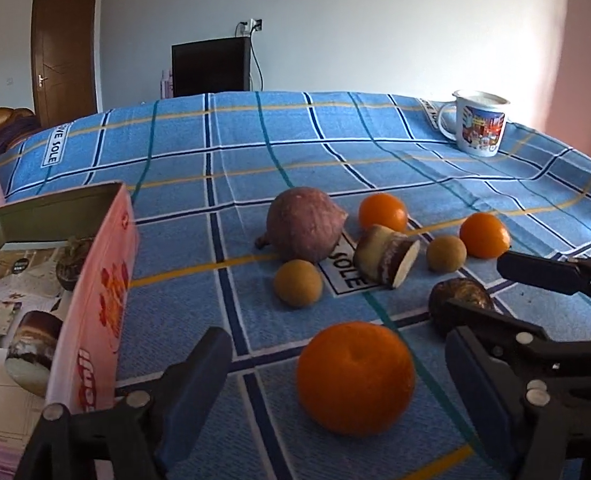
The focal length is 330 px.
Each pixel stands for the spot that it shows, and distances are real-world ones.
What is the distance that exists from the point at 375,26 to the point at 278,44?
1.842 feet

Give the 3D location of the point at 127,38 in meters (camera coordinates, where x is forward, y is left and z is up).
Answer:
(2.552, 1.785, 2.021)

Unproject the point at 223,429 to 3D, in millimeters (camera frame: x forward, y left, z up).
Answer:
(115, 31, -76)

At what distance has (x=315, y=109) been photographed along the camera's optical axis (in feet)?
1.534

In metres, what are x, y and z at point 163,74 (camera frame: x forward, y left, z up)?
(2.134, 1.042, 1.250)

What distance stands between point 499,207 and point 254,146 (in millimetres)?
303

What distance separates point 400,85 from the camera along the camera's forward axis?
119.5cm

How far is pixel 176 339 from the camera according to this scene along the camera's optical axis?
0.505 feet

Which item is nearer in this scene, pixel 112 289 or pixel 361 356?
pixel 361 356

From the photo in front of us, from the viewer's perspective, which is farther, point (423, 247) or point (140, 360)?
point (423, 247)

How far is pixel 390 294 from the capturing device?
18.5 cm

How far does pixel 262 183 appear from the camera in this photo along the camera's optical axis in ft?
1.039

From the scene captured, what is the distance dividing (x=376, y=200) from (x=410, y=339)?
0.363 ft

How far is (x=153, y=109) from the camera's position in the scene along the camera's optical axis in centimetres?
41.6

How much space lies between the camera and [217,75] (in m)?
1.633

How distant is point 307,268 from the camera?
0.176 metres

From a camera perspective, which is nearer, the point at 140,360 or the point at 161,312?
the point at 140,360

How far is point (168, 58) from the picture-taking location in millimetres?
2183

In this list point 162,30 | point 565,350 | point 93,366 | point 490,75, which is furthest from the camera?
point 162,30

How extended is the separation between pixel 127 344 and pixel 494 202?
1.126 ft

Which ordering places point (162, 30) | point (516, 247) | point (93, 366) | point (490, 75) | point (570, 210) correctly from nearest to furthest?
point (93, 366)
point (516, 247)
point (570, 210)
point (490, 75)
point (162, 30)

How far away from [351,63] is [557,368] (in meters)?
1.476

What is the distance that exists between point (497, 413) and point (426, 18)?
4.503 feet
